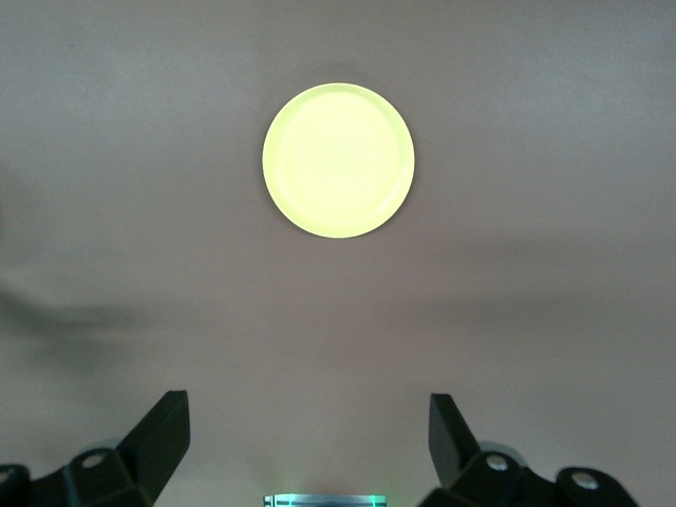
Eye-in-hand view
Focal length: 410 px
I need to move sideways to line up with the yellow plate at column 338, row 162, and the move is 1.2 cm to the right.
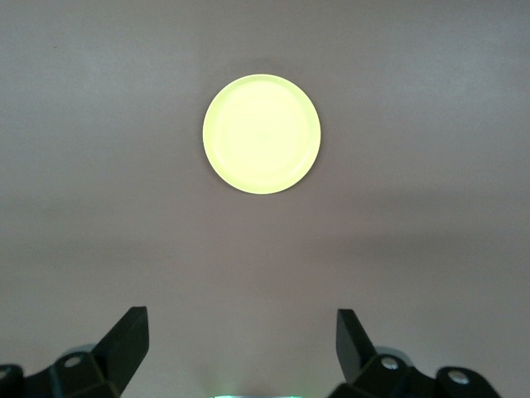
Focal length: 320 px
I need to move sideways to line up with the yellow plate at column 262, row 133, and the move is 0.8 cm to the right.
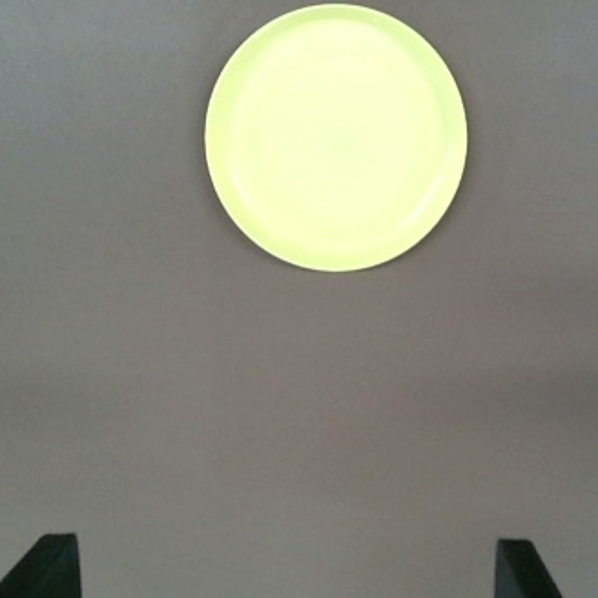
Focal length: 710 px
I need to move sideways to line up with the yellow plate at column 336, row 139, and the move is 1.0 cm to the right.
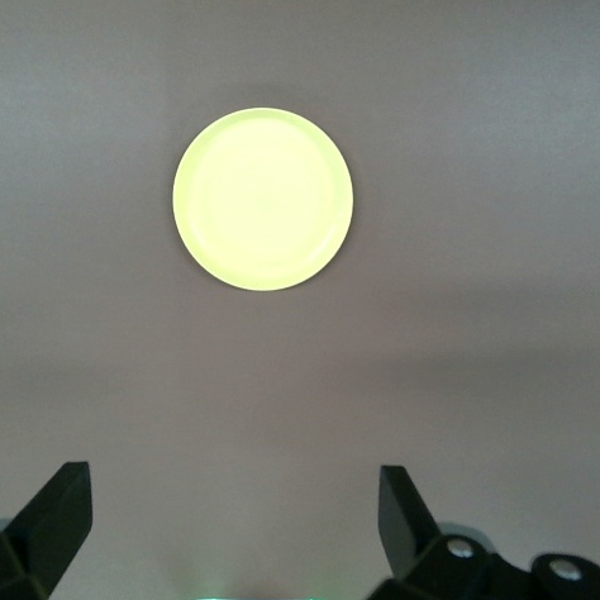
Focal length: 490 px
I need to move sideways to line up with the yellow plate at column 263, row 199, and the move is 0.5 cm to the right.
